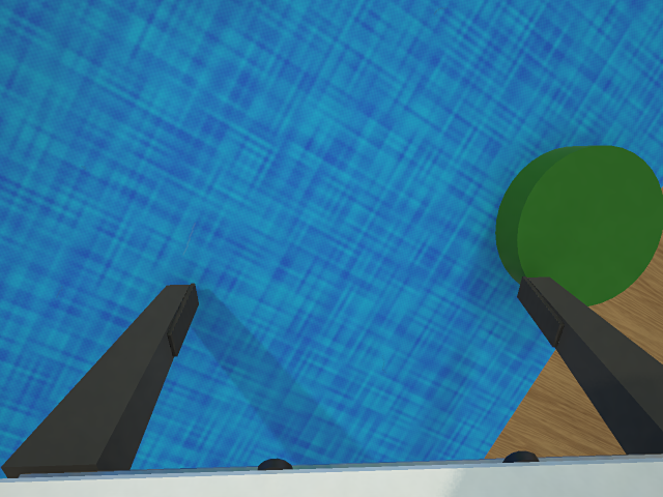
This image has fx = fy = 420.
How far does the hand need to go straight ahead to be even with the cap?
0.4 inches
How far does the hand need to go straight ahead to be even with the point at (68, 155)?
0.3 inches
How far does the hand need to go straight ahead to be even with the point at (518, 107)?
1.1 inches
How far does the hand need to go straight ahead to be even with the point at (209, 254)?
0.2 inches
